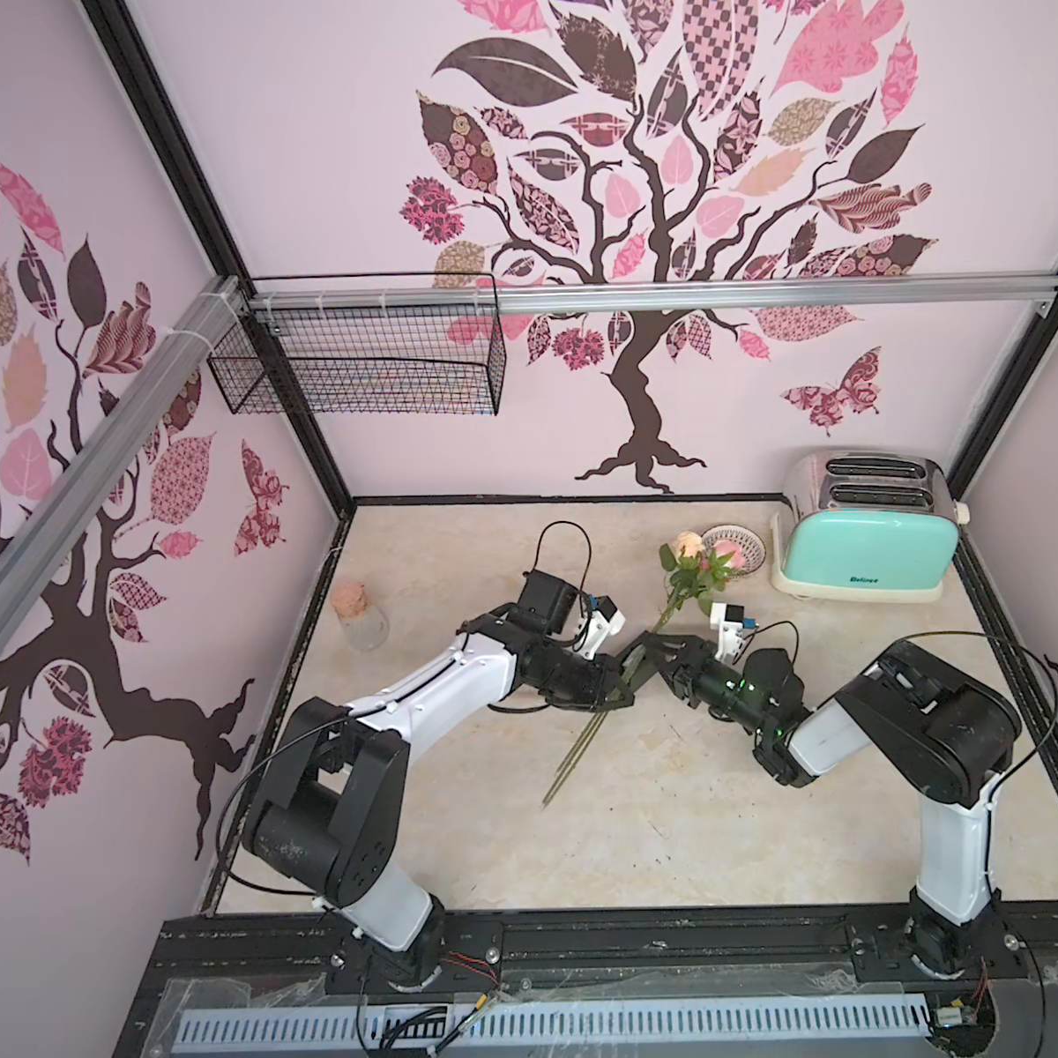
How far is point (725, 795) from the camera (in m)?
0.877
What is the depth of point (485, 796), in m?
0.877
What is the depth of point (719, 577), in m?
1.016
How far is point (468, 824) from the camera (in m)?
0.857
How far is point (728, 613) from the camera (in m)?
0.884
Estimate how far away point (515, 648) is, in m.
0.635
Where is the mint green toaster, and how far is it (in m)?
(853, 538), 1.006 m
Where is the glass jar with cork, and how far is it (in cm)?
(365, 627), 98.8 cm
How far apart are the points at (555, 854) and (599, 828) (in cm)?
6.6
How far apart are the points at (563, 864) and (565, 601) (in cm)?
35.3
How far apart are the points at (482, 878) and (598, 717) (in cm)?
25.0
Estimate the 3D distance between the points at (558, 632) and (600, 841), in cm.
30.2
